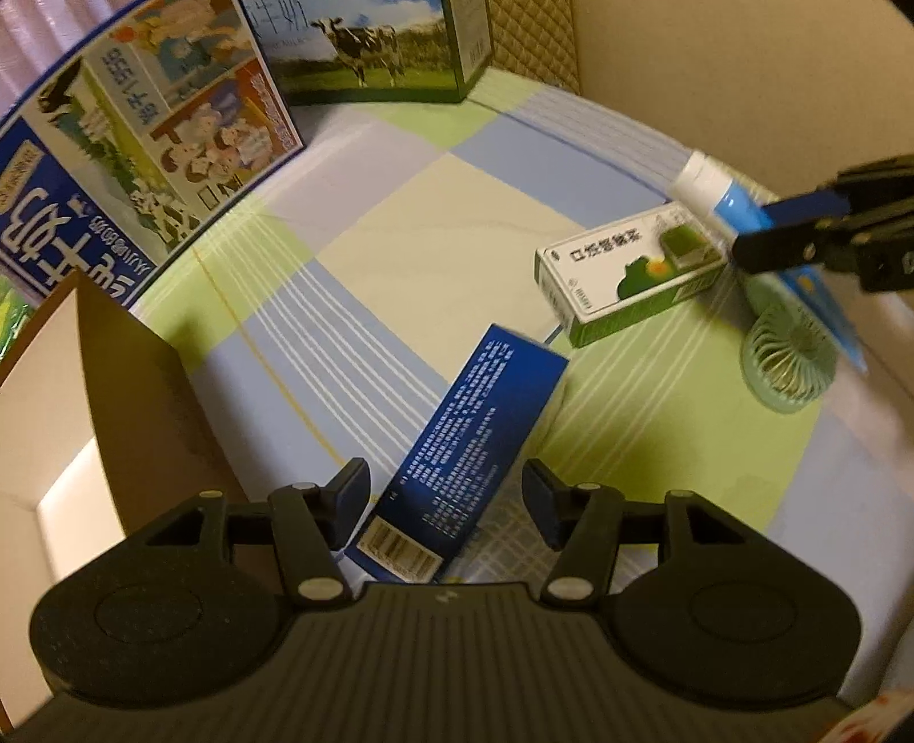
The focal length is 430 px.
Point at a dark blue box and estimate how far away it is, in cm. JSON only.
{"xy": [474, 446], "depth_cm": 16.6}
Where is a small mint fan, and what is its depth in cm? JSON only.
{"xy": [789, 366], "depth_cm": 18.5}
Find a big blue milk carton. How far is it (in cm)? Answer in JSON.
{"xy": [143, 142], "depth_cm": 24.3}
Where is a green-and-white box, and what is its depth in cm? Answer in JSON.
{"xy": [622, 280], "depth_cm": 22.5}
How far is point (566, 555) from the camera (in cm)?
7.0
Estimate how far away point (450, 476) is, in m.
0.162
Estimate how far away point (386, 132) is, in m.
0.365
